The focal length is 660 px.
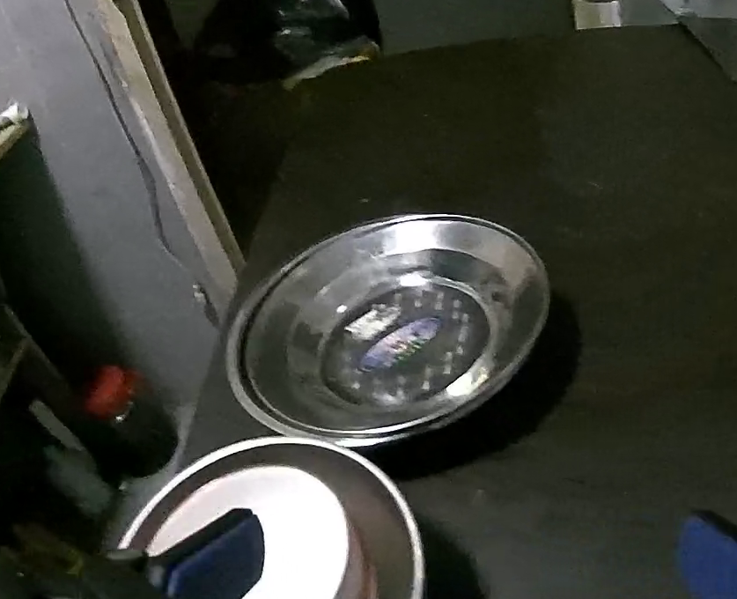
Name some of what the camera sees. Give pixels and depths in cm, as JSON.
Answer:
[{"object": "steel bowl", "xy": [399, 531], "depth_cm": 21.9}]

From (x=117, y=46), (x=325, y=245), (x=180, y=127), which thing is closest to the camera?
(x=325, y=245)

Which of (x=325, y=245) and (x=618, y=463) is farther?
(x=325, y=245)

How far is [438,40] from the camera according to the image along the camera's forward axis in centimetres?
130.1

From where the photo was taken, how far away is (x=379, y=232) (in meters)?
0.392

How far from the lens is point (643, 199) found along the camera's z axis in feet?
1.323

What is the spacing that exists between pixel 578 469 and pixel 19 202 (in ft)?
3.956

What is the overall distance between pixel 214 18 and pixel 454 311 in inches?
71.09

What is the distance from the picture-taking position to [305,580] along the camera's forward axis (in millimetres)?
194

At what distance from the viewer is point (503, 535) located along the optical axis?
0.256 metres

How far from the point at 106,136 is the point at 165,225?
0.685ft

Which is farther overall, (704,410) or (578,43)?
(578,43)

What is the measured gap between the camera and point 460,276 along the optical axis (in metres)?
0.363

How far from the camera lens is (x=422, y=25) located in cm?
128.0

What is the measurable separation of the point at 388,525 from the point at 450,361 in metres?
0.119

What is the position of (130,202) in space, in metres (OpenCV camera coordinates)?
(-0.446, -0.185, 1.154)

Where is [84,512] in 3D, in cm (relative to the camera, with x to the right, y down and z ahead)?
(-63.6, 44.2, 127.8)

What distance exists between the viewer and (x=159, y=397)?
1489 millimetres
